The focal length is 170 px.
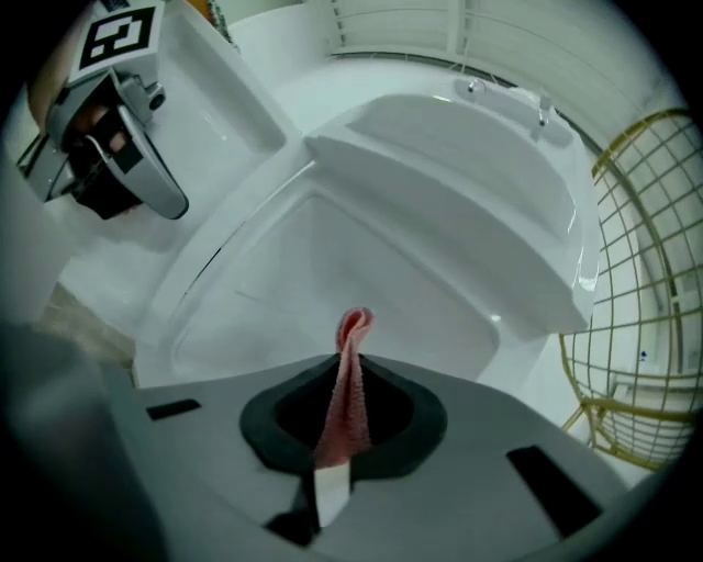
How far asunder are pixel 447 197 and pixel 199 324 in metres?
0.290

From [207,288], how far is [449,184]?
25.1cm

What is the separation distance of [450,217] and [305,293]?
25.6 cm

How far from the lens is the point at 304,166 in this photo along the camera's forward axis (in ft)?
0.555

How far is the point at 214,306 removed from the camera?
0.172 metres

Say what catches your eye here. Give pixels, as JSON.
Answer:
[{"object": "cloth", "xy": [349, 384]}]

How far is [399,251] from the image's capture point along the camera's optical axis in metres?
0.136

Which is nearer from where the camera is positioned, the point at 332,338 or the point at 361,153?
the point at 361,153

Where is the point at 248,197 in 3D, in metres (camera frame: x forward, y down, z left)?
(0.152, -0.087, 0.110)

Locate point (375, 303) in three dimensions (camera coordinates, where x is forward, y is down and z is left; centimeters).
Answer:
(28.4, 4.6, -4.2)

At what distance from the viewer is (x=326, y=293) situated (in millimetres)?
309

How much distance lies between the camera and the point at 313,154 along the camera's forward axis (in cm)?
16.5

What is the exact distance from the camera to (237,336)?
22.9 cm

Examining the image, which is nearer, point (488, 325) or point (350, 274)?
point (488, 325)

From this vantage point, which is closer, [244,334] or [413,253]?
[413,253]

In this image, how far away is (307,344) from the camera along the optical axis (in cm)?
28.4

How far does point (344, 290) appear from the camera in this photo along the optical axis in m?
0.304

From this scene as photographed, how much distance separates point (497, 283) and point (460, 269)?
30 mm
